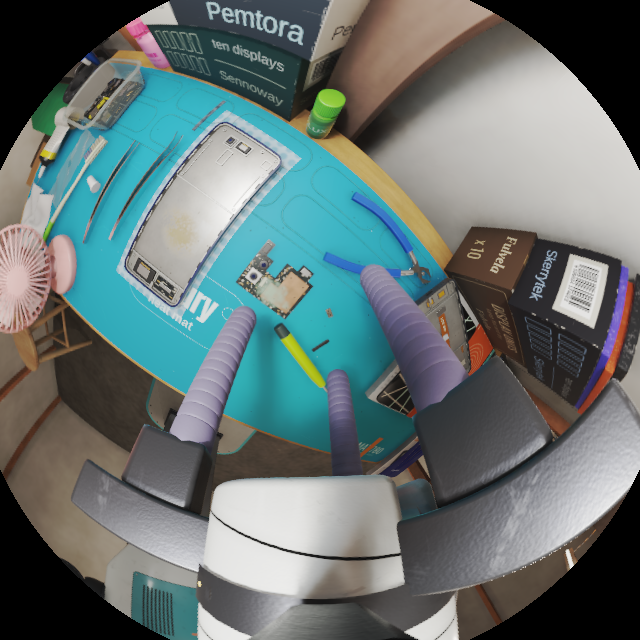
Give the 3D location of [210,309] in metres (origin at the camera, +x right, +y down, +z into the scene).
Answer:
(-0.102, -0.010, 0.180)

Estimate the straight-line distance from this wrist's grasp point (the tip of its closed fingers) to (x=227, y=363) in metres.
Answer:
0.069

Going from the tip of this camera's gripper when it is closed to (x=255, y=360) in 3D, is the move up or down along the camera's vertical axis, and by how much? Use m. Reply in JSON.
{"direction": "down", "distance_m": 0.038}

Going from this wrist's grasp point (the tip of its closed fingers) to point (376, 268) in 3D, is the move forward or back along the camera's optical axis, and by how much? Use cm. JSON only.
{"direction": "back", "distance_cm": 3.5}

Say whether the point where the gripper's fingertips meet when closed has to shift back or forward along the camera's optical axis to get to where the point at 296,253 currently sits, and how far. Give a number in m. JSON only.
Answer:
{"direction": "forward", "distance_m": 0.038}

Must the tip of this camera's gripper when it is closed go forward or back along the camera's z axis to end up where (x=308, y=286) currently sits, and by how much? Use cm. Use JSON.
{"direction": "forward", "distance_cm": 4.8}

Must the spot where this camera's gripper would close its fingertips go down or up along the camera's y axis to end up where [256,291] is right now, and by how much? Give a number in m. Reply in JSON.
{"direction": "up", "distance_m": 0.028}

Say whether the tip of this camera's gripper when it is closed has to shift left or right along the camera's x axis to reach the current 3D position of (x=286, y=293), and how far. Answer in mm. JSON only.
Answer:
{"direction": "left", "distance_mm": 28}

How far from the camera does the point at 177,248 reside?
150 mm

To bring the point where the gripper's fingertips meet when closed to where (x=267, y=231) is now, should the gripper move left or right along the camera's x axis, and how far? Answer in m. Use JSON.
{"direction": "left", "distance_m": 0.043}

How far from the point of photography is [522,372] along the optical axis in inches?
16.12

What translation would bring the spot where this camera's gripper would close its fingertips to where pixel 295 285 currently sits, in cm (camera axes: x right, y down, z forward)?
(-2.0, -3.3, 4.6)

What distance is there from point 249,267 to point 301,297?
54 millimetres

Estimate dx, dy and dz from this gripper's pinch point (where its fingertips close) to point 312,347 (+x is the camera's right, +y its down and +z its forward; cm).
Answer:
(-0.6, 2.5, 7.4)

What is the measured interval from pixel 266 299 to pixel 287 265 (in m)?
0.035

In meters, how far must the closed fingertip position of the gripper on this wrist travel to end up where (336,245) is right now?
0.083

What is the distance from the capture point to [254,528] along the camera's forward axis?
2.4 centimetres

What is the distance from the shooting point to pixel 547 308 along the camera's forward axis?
0.096 meters

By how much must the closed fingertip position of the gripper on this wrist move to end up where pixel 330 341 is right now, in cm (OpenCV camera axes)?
(1.2, 1.9, 7.6)

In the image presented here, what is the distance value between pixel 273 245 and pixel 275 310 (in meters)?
0.059
